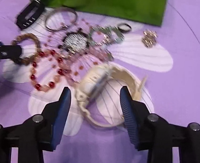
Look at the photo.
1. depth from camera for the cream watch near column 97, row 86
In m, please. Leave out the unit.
0.135
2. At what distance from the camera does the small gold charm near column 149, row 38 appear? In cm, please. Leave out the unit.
18.5
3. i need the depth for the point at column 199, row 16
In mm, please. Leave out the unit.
206
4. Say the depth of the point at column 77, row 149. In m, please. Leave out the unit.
0.141
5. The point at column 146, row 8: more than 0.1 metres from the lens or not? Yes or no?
Yes.
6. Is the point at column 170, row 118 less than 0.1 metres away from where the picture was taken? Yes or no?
No.
